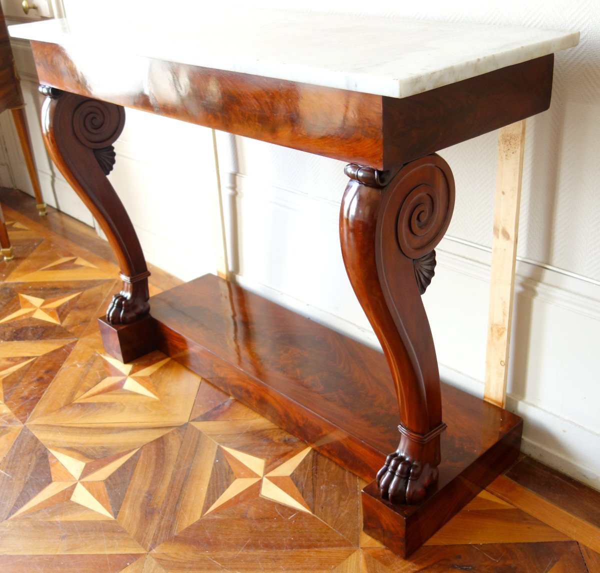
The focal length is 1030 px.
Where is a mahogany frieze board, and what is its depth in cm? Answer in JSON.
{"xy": [305, 102], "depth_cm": 188.7}
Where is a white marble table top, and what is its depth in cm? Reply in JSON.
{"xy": [312, 46], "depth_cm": 198.5}
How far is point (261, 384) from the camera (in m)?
2.546
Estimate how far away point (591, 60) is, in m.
2.011
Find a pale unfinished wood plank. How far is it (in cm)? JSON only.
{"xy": [503, 258], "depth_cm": 221.9}
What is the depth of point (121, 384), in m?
2.821
